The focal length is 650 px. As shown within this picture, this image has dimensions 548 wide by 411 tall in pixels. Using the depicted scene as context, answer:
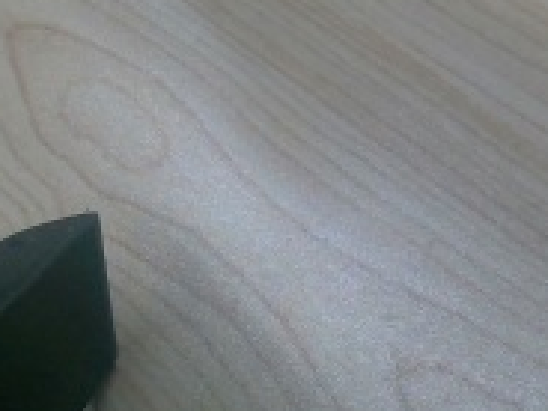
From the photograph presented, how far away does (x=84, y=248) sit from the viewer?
7.6cm

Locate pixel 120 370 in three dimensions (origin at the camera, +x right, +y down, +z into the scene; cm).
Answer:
(-2.0, 2.2, 9.2)

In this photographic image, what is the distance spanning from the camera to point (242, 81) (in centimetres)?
11.1

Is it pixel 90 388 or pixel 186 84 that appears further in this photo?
pixel 186 84

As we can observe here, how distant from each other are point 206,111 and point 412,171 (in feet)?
0.116

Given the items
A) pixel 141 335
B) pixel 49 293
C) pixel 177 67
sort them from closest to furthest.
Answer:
pixel 49 293 < pixel 141 335 < pixel 177 67

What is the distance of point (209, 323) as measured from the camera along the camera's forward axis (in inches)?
3.66

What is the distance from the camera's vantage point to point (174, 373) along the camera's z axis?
91mm

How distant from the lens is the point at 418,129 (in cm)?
10.2

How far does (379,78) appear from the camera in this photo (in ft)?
0.353

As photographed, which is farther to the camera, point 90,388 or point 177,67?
point 177,67

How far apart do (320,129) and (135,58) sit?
3.6cm

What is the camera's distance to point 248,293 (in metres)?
0.094

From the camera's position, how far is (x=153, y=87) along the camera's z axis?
11.3cm

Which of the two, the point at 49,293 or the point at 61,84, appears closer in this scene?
the point at 49,293

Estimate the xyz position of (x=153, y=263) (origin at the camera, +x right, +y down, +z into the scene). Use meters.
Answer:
(-0.017, 0.008, 0.098)

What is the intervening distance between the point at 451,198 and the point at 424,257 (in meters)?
0.011

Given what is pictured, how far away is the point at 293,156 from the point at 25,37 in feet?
0.180

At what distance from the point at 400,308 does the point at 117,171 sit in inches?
1.94

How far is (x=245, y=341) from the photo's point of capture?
0.299 feet

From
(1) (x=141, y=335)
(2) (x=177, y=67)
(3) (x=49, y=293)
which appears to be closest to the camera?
(3) (x=49, y=293)

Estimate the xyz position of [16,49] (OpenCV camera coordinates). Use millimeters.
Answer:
(-45, -28, 120)

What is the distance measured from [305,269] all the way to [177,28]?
2.04 inches
